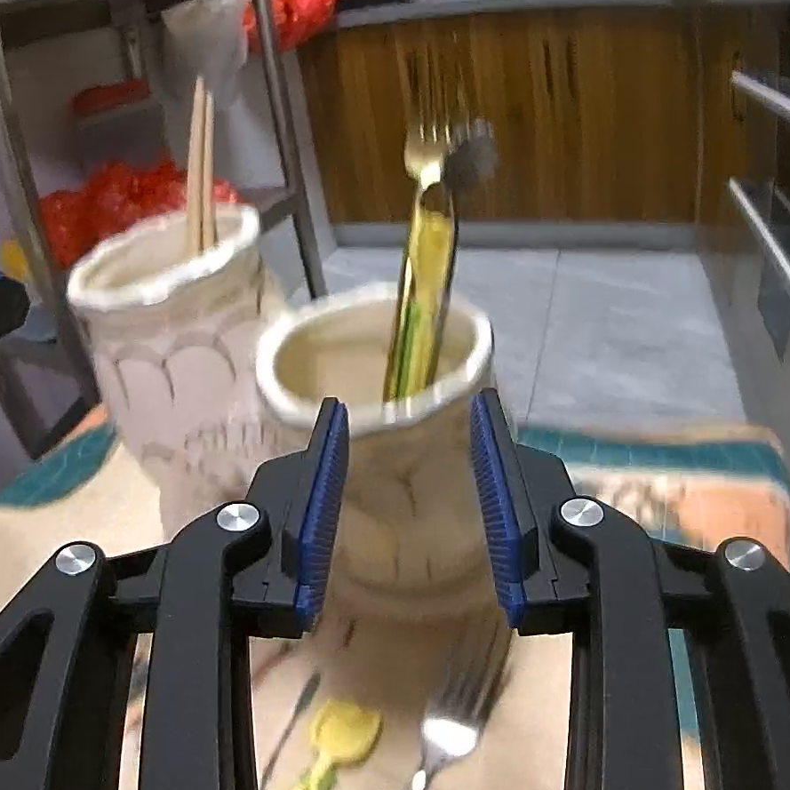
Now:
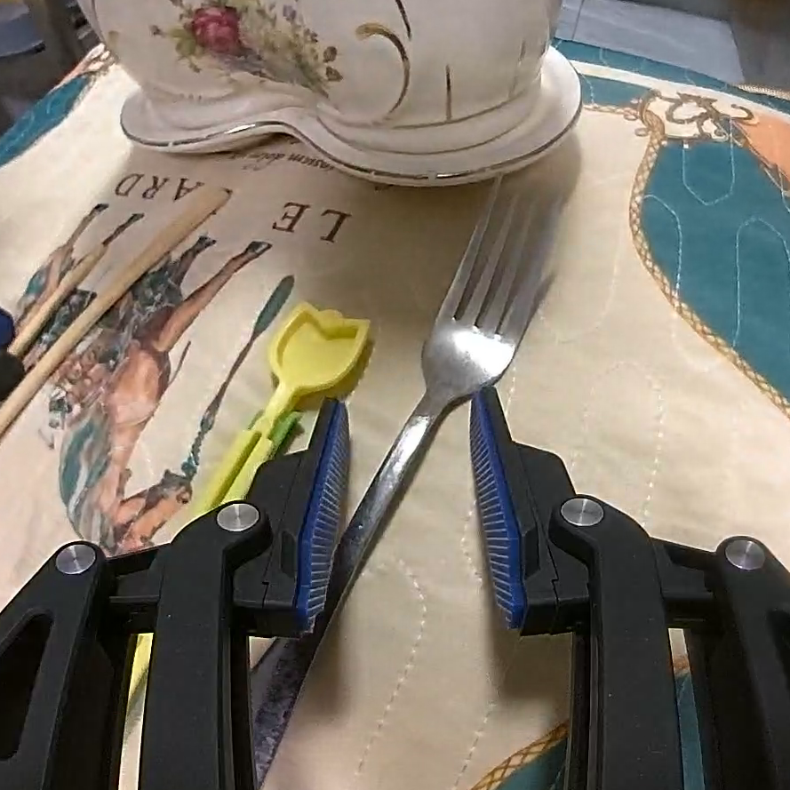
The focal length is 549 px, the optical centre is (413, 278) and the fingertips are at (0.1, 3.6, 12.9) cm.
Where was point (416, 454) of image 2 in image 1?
out of view
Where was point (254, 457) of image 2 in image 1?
out of view
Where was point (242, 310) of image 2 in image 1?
[283, 698]
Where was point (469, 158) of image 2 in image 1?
[445, 603]
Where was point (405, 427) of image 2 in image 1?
[411, 778]
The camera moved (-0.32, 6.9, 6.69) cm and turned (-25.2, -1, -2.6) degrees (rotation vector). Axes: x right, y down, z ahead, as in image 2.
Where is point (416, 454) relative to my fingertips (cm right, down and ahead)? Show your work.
Same point in image 1: out of view, so can't triangulate
Depth ≈ 12.5 cm
Right of the camera ≈ 0.1 cm
Down from the camera ≈ 4.2 cm
Offset = (right, down, depth) − fingertips = (0.1, 4.2, 12.5) − (0.1, 3.6, 12.9) = (0.0, 0.6, -0.4) cm
Between the fingers? yes
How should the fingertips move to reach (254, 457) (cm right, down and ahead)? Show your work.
Same point in image 1: out of view, so can't triangulate
Depth ≈ 12.1 cm
Right of the camera ≈ -3.7 cm
Down from the camera ≈ 4.2 cm
Offset = (right, down, depth) − fingertips = (-3.7, 4.2, 12.1) − (0.1, 3.6, 12.9) = (-3.8, 0.6, -0.8) cm
Between the fingers? maybe
